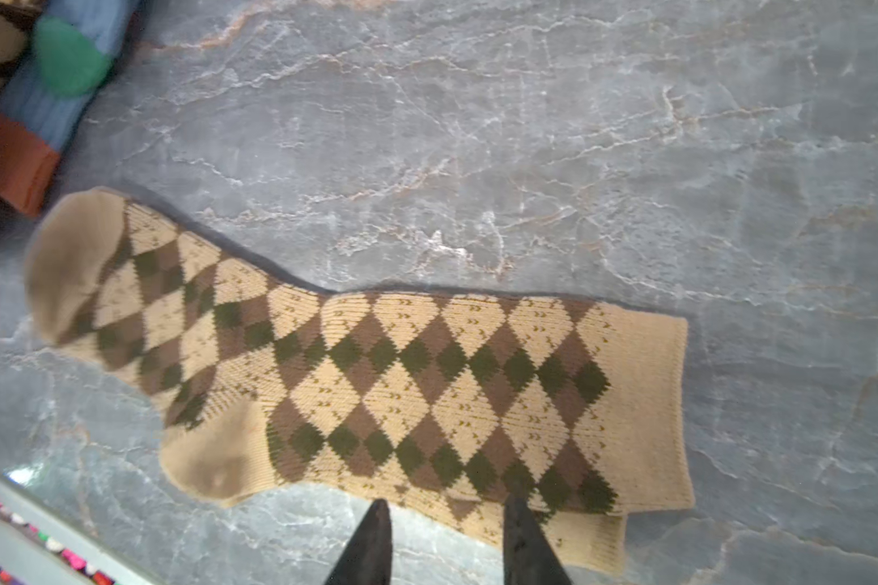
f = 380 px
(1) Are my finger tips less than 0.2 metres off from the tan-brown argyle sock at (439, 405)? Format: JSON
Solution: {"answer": true}
